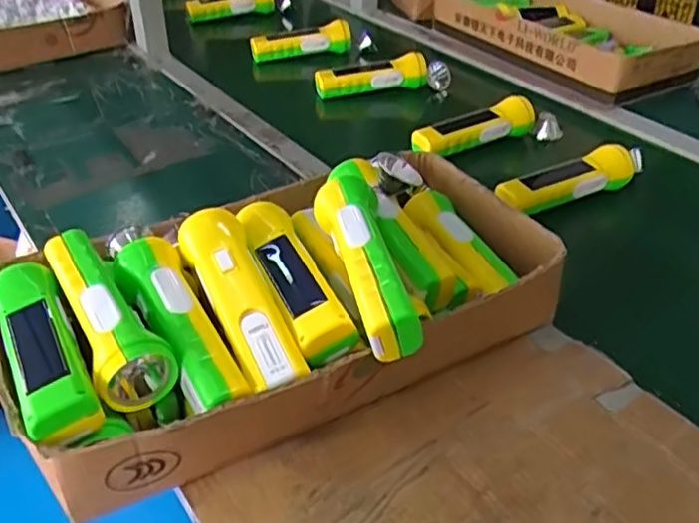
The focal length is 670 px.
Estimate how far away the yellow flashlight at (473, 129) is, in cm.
88.4
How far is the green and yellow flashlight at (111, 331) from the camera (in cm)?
48.6
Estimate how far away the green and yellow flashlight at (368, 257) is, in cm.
50.4
